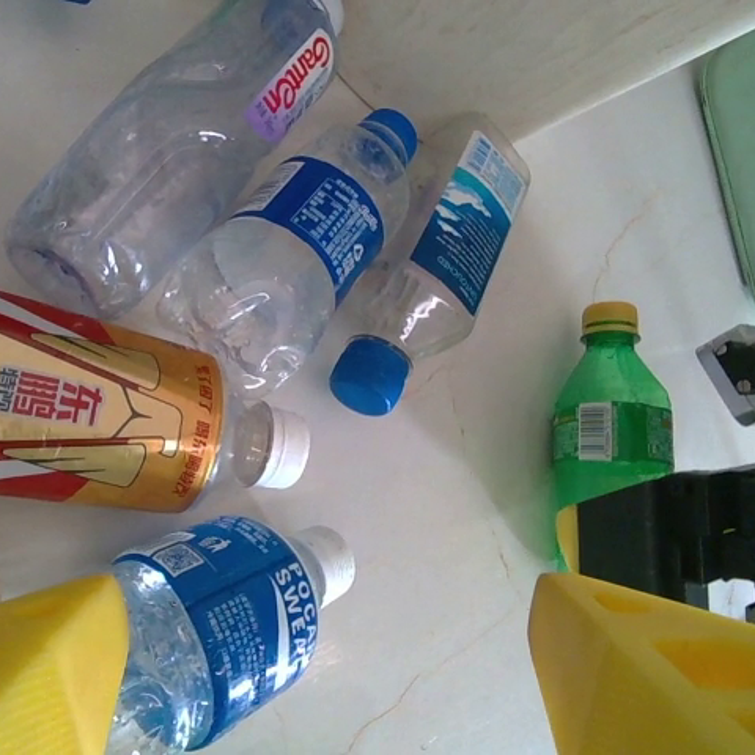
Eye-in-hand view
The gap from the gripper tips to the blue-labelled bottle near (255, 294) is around 5.5 inches.
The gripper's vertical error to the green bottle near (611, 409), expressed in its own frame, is 3.4 inches down.
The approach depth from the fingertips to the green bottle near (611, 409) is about 8.7 inches.
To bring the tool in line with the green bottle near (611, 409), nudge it right.
